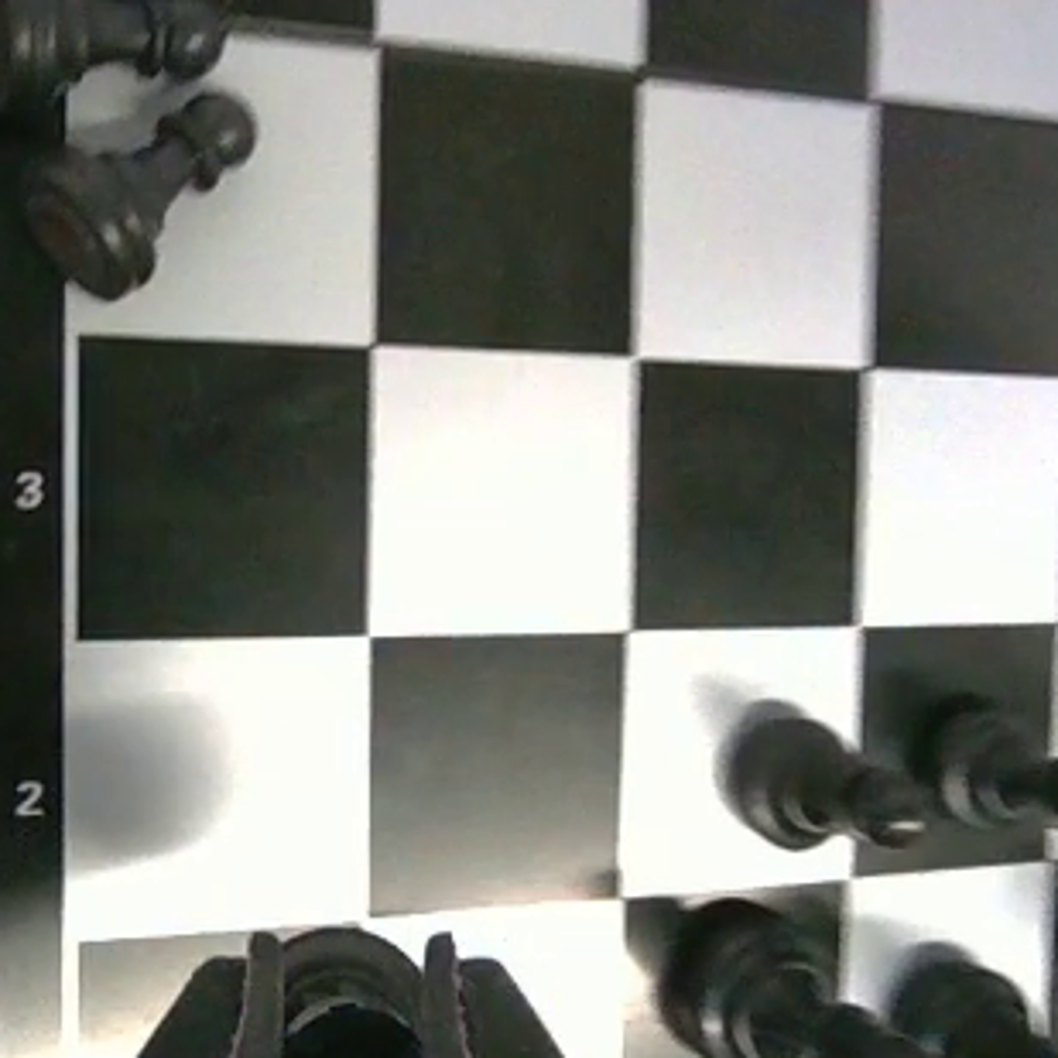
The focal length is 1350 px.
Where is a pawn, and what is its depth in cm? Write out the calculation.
Position in the image: (94, 210)
Opposite edges: (55, 269), (195, 97)
Apparent span = sqrt((195 - 55)**2 + (269 - 97)**2) = 222 px
True span ~ 2.2 cm
Depth = focal length * true span / apparent span = 1350 * 2.2 / 222 = 13.4 cm
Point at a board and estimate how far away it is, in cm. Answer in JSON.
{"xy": [816, 248], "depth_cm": 16.0}
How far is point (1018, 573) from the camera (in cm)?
17.1
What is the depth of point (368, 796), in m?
0.15
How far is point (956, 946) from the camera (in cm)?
17.1
